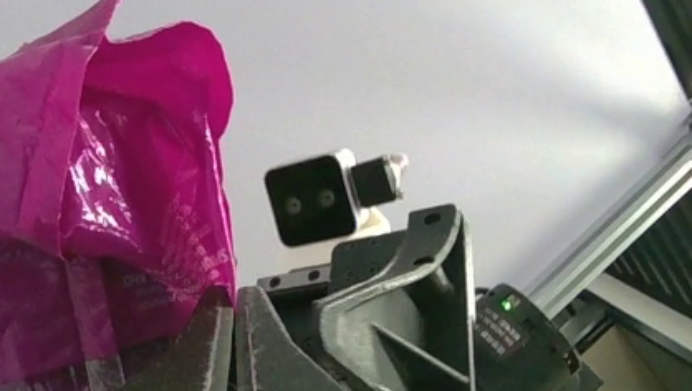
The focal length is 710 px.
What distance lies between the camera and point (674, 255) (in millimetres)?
4282

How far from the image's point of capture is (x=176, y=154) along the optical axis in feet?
0.427

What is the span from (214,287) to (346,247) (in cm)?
18.6

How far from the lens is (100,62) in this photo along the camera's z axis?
0.127 meters

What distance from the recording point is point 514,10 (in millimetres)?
693

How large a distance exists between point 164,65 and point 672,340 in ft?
15.943

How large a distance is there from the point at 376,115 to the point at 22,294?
1.818ft

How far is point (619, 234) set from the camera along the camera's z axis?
81.4 centimetres

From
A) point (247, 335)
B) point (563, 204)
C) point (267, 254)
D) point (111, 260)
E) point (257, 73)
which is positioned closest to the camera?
point (247, 335)

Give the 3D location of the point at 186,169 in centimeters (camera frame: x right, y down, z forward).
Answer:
(-3.0, -0.5, 13.1)

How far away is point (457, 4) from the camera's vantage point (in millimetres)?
666

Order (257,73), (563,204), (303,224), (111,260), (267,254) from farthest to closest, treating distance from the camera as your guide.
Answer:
(563,204), (267,254), (257,73), (303,224), (111,260)

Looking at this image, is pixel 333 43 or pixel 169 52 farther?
pixel 333 43

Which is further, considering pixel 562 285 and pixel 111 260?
pixel 562 285

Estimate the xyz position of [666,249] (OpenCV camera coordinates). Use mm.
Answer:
(1783, 305, 4284)

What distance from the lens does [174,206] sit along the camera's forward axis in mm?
130

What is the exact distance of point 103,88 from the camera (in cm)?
12.8

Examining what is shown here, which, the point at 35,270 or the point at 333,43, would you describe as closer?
the point at 35,270

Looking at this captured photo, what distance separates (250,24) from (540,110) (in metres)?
0.317

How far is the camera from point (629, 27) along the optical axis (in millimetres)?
759

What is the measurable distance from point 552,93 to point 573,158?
81mm

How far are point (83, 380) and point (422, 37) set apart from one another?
0.572 meters

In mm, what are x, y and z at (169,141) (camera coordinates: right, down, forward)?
(-33, -10, 130)
